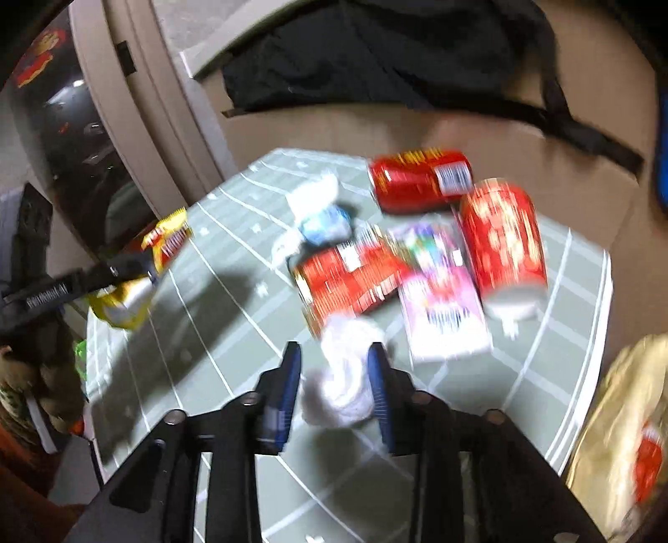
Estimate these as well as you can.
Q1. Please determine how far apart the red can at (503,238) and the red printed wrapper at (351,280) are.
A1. 112mm

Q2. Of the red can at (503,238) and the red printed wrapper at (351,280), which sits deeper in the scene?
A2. the red printed wrapper

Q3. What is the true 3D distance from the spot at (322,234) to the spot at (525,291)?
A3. 168mm

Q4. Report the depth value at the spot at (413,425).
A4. 70mm

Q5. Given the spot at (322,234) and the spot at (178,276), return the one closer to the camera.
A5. the spot at (322,234)

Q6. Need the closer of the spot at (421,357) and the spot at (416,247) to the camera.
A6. the spot at (421,357)

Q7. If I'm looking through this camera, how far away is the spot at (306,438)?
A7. 141mm

